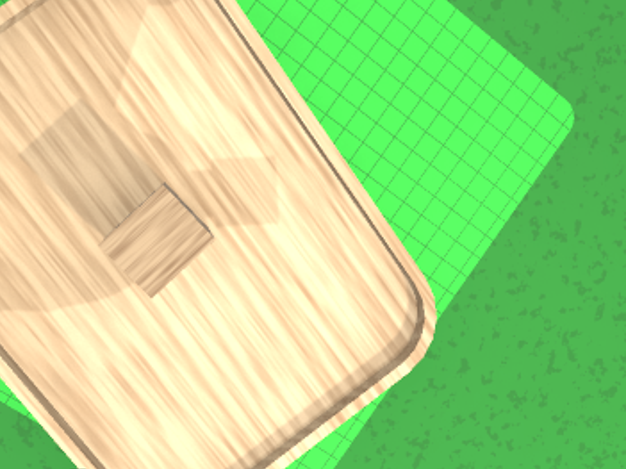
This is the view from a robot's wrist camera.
Query: I want to know how far the surface at 250,154 is from the tray at 72,157. Report lengths in inches. Tell me briefly.
Result: That's roughly 3.2 inches.
Query: For the block at 157,239 and the surface at 250,154, which is farther from the camera? Tell me briefly.
Result: The surface at 250,154 is farther.
Query: Could you estimate how far the tray at 72,157 is from the camera? Report lengths in inches. Tell me briefly.
Result: About 11.3 inches from the camera.
Query: Would you say the surface at 163,54 lies more than 20 inches from where the camera is?
Result: no
Query: How far off is the surface at 352,79 from whoever took this picture? Report lengths in inches. Tell me briefly.
Result: Depth: 12.4 inches.
Query: How far are the block at 157,239 and the surface at 352,79 from each other? Report lengths in inches. Tell me briefly.
Result: 5.0 inches or so.
